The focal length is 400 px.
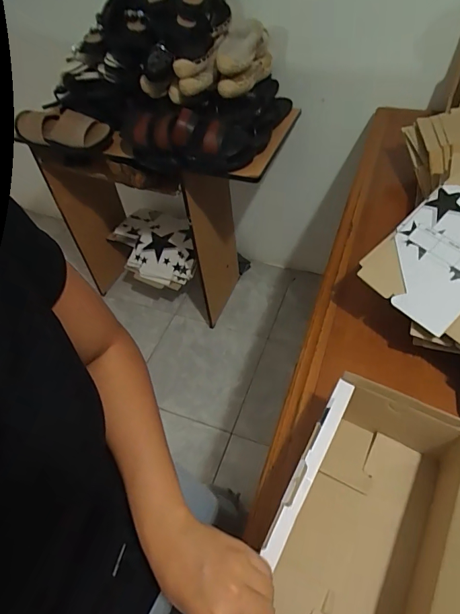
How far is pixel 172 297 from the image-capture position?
1.699 meters

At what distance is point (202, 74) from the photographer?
0.940 metres

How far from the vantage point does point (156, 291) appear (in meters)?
1.707

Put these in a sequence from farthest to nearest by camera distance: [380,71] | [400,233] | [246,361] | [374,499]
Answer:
[246,361], [380,71], [400,233], [374,499]

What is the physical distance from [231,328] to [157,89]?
900mm

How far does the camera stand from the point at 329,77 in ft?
3.730

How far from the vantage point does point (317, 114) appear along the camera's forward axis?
128.3cm

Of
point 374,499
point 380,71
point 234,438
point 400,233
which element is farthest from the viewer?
point 234,438

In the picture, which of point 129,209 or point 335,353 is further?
point 129,209

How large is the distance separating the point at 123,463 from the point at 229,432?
3.397 feet

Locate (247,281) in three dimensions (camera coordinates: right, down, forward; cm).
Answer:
(7.5, -11.0, 176.1)

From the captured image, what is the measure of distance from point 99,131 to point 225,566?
102.7cm

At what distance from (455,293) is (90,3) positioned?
1100mm

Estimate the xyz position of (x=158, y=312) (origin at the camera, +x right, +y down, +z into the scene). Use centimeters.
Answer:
(-29.4, 2.3, 165.6)

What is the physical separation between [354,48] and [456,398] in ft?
2.923

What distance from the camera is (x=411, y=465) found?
516mm

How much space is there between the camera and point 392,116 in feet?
3.792

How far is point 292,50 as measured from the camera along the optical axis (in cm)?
112.3

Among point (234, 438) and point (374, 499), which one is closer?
point (374, 499)

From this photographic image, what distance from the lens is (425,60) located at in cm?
98.5

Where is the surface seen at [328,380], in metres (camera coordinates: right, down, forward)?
(0.150, 0.111, 0.614)

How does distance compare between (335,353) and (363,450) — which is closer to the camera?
(363,450)

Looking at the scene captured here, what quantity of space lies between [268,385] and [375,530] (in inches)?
37.73
